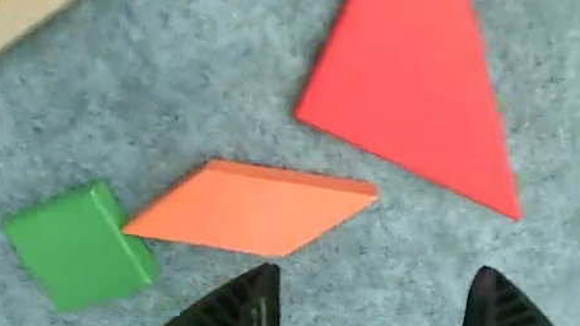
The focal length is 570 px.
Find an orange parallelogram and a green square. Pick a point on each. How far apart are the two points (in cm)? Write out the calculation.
Orange parallelogram: at (251, 205), depth: about 16.6 cm
Green square: at (80, 246), depth: about 17.5 cm
Difference in the image plane: about 5.4 cm
Depth difference = 17.5 - 16.6 = 0.9 cm
Total distance = sqrt(difference in the image plane^2 + depth difference^2) = sqrt(5.4^2 + 0.9^2) = 5.5 cm
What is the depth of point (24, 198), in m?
0.177
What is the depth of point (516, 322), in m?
0.105
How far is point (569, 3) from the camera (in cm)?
14.2
